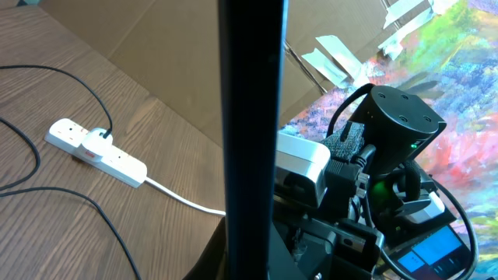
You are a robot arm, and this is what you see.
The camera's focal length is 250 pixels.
Would you need to subtract from the plug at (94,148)'s x-coordinate to reach the centre's x?
[A] yes
[B] no
Answer:
B
Switching sharp focus from the plug to the dark bar, should the focus distance move nearer or farther?
[A] farther
[B] nearer
Answer:
B
Which direction of camera yaw, left or right, would take the socket farther from the middle of the image?
[A] left
[B] right
Answer:
B
Which would be the incorrect pick if the instruction was 'take the one on the left in this view', the socket or the dark bar?
[A] the socket
[B] the dark bar
Answer:
B
Would the camera flash's light be weaker by the time it reached the socket than at the dark bar?
[A] yes
[B] no
Answer:
A
If you ran np.fliplr on the photo, which side would the plug appear on, left or right?
[A] right
[B] left
Answer:
A
